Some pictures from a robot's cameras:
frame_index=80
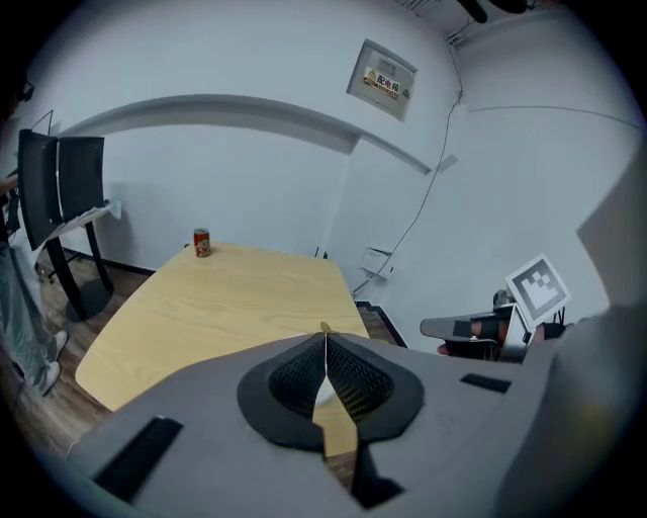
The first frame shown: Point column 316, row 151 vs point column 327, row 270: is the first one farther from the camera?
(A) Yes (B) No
(A)
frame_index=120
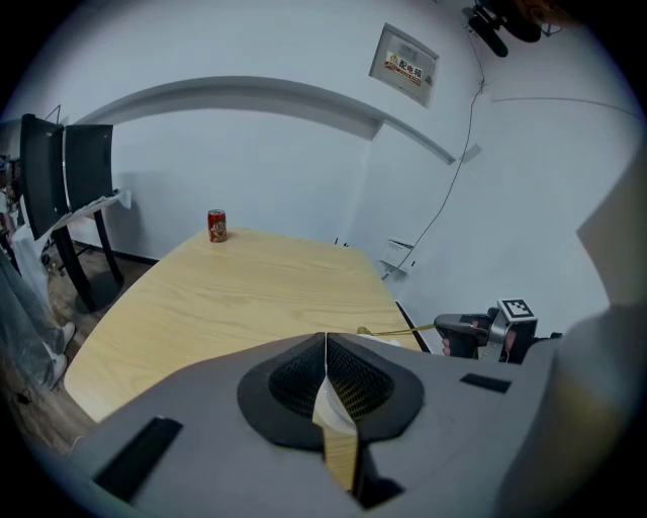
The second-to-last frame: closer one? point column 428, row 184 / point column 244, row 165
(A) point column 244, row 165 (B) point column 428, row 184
(A)
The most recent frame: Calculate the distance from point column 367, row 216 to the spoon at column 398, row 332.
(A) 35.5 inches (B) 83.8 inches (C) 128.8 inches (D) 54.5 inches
(A)
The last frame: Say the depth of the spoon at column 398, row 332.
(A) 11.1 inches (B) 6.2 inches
(A)
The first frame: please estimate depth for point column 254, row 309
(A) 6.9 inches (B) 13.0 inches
(B)
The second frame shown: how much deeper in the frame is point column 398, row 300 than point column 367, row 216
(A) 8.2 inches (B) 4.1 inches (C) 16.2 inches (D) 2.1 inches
(C)
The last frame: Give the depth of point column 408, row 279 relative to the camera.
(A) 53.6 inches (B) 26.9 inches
(A)
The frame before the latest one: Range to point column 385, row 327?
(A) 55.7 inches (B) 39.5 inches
(A)
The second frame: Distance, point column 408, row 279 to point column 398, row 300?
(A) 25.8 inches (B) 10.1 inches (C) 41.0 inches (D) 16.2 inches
(B)
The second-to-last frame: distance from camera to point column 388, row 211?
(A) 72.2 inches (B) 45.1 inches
(B)
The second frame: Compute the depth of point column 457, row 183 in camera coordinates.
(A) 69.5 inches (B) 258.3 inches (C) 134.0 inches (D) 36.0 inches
(D)
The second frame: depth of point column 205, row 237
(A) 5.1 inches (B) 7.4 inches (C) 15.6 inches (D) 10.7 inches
(C)
